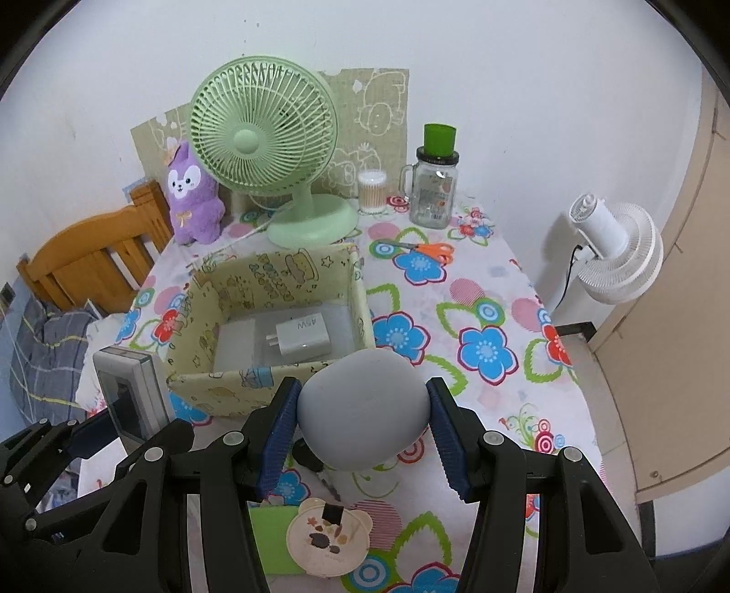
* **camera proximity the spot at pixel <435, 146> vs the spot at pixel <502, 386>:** spot at pixel <502, 386>
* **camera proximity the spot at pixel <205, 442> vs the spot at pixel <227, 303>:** spot at pixel <205, 442>
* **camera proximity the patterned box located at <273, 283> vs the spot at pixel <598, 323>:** patterned box located at <273, 283>
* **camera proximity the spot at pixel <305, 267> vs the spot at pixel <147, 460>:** spot at pixel <147, 460>
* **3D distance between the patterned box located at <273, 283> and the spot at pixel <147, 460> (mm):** 284
